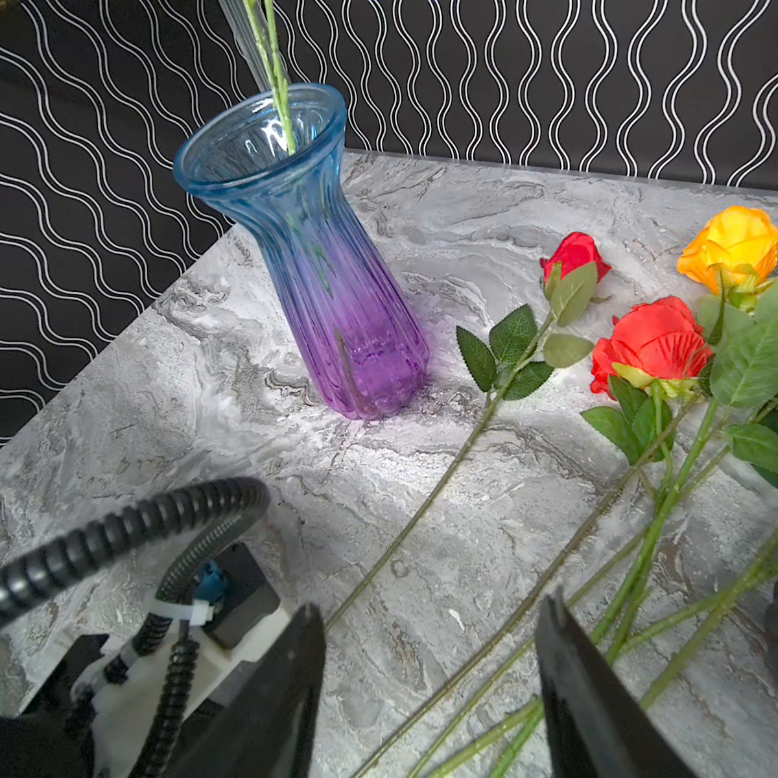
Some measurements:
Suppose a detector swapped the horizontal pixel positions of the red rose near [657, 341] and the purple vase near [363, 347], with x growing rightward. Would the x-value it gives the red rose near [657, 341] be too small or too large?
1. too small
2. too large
1.
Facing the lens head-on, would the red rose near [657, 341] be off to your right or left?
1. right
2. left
2.
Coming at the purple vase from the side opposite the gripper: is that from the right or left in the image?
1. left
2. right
1.
